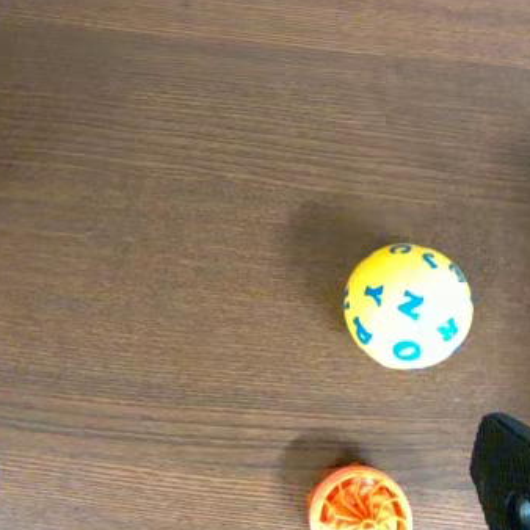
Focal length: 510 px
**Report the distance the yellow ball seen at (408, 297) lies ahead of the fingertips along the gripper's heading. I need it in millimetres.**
142 millimetres.

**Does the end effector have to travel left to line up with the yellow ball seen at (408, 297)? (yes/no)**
No.

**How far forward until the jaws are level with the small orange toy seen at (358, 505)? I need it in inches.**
4.2 inches.

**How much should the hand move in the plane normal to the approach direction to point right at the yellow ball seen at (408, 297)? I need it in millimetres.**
Right by 83 millimetres; down by 50 millimetres.

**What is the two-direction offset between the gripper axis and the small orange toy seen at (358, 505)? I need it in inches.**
Right by 2.4 inches; down by 6.0 inches.

